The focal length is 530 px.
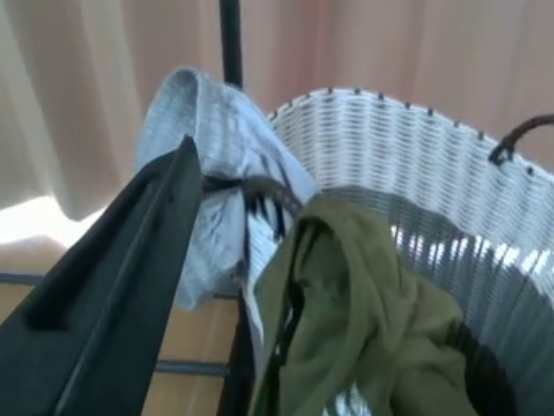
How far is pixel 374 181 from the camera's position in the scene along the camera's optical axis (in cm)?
75.7

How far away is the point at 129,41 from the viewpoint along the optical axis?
87.6 centimetres

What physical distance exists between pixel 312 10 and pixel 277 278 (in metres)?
0.59

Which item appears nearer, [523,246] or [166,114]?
[166,114]

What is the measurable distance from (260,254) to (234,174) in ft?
0.26

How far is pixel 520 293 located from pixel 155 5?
0.69 metres

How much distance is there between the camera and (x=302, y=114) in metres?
0.68

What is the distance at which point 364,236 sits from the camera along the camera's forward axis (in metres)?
0.33

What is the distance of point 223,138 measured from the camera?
0.40m

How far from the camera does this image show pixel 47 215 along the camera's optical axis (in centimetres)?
115.7

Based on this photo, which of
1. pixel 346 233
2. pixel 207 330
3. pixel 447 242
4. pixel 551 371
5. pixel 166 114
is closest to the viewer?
pixel 346 233

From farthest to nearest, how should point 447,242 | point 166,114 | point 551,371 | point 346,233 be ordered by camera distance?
point 447,242, point 551,371, point 166,114, point 346,233

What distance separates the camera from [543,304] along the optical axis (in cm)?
59.7

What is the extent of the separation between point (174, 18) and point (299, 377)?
69.3cm

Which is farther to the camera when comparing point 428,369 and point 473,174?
point 473,174

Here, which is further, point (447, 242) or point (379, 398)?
point (447, 242)

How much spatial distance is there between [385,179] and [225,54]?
29.0cm

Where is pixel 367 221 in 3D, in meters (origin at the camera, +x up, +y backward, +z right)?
(-0.009, -0.340, 0.061)

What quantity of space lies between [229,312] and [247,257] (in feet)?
1.76

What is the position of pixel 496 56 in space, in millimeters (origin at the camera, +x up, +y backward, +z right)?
(254, -829, 368)

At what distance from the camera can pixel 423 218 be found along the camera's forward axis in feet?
2.40

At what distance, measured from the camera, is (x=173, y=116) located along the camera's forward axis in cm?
43.7

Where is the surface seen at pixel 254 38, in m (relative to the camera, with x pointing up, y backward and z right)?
(0.271, -0.845, -0.032)
